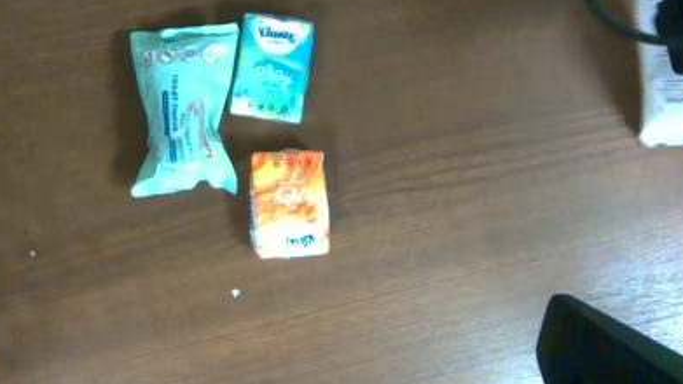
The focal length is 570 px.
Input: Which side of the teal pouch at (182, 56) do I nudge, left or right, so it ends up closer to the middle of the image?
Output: left
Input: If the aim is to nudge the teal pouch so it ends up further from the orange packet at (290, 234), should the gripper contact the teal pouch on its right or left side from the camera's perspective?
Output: right
